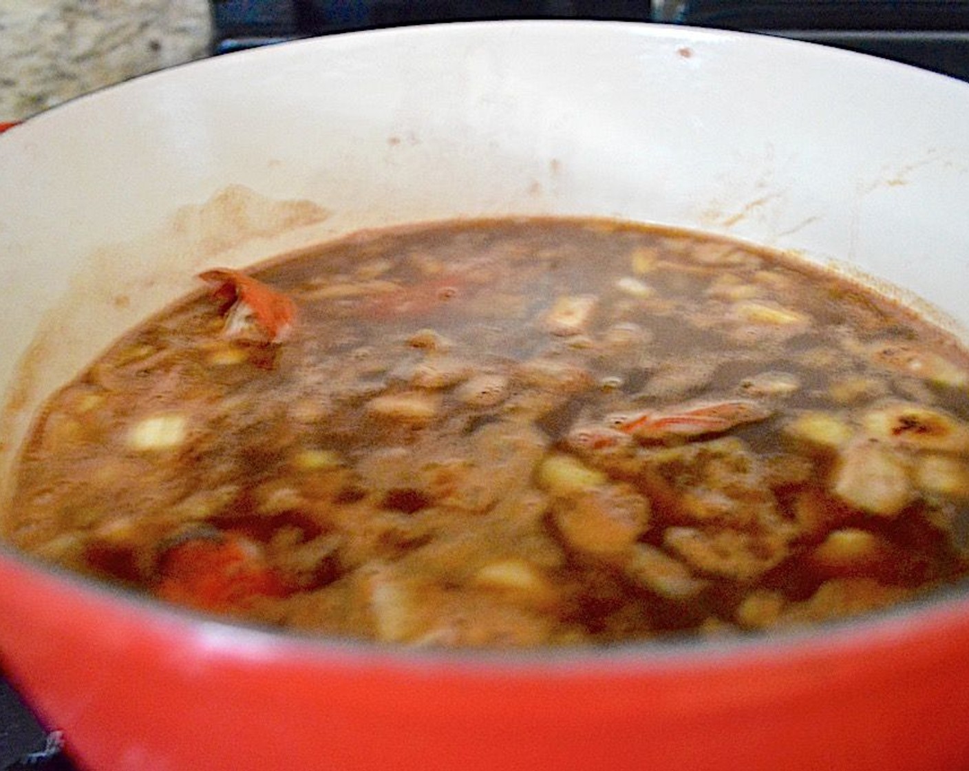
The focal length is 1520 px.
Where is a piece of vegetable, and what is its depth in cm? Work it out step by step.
Location: (872, 478)
Opposite edges: (838, 457), (910, 502)
Apparent size = √((910 - 838)² + (502 - 457)²) = 85 px
Actual size ≈ 1.9 cm
Distance from the camera = focal length × actual size / apparent size = 1520 × 1.9 / 85 = 34.0 cm
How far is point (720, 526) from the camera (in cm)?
32.5
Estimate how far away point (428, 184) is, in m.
0.47
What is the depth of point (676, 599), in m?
0.31
